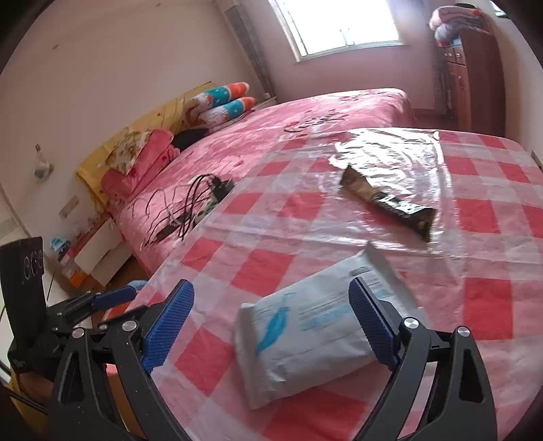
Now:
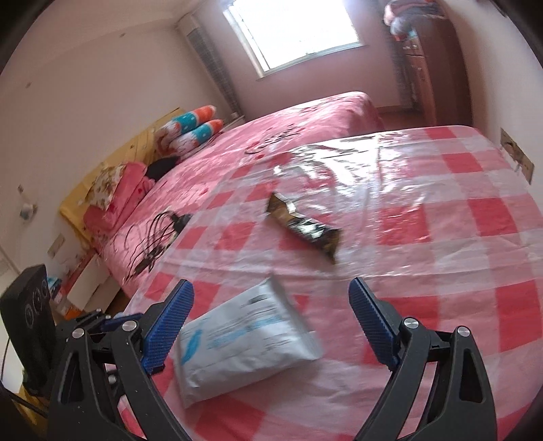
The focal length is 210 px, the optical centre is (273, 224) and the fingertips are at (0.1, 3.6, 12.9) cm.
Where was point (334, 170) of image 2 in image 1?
[403, 155]
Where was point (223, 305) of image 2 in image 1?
[313, 277]
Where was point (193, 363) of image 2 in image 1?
[279, 350]
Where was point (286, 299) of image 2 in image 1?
[392, 273]
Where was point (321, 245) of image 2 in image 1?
[415, 222]
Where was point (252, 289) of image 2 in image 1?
[347, 260]
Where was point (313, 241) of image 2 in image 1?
[406, 217]
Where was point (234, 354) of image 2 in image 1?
[342, 335]
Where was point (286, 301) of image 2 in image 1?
[390, 275]
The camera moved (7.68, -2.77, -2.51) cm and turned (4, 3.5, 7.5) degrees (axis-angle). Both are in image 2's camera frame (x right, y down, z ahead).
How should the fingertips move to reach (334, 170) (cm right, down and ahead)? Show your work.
Match in image 1: (403, 155)
Lens distortion: too large to triangulate
Depth by eye ≈ 31.7 cm
Right of the camera ≈ 9.7 cm
Down from the camera ≈ -8.6 cm
From the fingertips = (right, down, depth) - fingertips = (9.7, -8.6, 31.7) - (0.1, 3.6, 12.9) = (9.6, -12.2, 18.8) cm
Would closing now pinch that exact spot? no
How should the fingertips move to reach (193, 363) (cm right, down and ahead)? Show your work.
Match in image 1: (279, 350)
Lens distortion: too large to triangulate
Depth by eye ≈ 14.3 cm
Right of the camera ≈ -6.9 cm
Down from the camera ≈ 12.2 cm
From the fingertips = (right, down, depth) - fingertips = (-6.9, 12.2, 14.3) - (0.1, 3.6, 12.9) = (-7.0, 8.6, 1.4) cm
Would closing now pinch that exact spot? no
